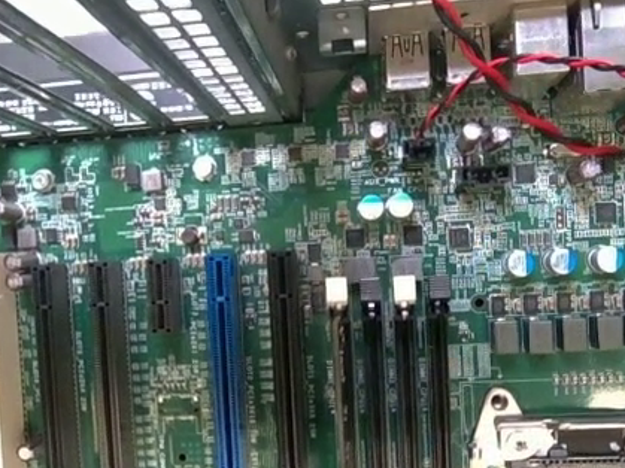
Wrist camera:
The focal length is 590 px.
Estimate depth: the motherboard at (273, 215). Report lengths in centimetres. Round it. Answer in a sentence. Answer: The motherboard at (273, 215) has a depth from the camera of 20 centimetres.
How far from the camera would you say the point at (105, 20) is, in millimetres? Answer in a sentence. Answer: The camera sees the point at (105, 20) at a depth of 114 millimetres.
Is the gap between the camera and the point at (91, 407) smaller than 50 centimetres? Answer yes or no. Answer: Yes.
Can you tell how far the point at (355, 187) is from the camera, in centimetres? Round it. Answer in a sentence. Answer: The z-distance from the camera to the point at (355, 187) is 20 centimetres.
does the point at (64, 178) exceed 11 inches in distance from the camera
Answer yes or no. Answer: No.
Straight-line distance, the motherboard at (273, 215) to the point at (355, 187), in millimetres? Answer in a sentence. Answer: A string stretched from the motherboard at (273, 215) to the point at (355, 187) would measure 29 millimetres.
